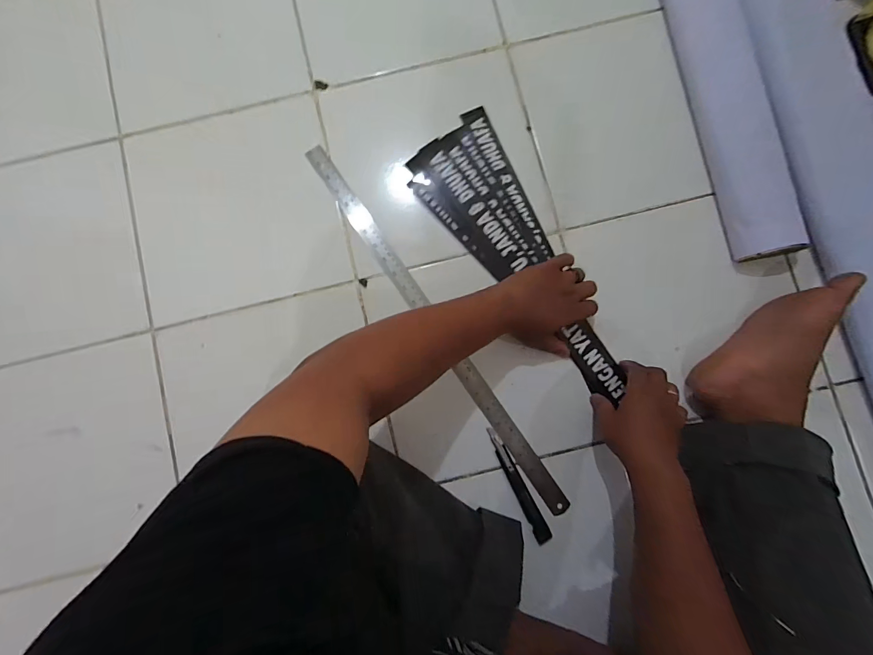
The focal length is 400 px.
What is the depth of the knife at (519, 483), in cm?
53.8
